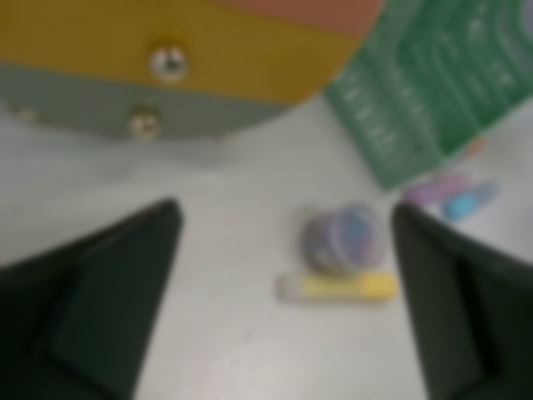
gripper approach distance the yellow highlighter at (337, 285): 5.6 centimeters
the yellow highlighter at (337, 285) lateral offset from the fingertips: right by 4.0 centimeters
